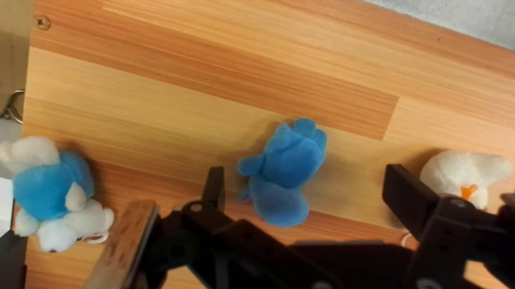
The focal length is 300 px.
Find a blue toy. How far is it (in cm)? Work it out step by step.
Pixel: (279, 169)
Endpoints: (264, 219), (291, 127)
Apparent size = √((291 − 264)² + (219 − 127)²) = 96 px
True size ≈ 5.8 cm
Depth = focal length × true size / apparent size = 300 × 5.8 / 96 = 18.1 cm
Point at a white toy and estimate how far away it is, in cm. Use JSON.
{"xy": [460, 173], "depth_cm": 17.7}
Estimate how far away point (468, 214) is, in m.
0.112
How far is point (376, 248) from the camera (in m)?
0.096
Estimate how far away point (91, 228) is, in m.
0.181
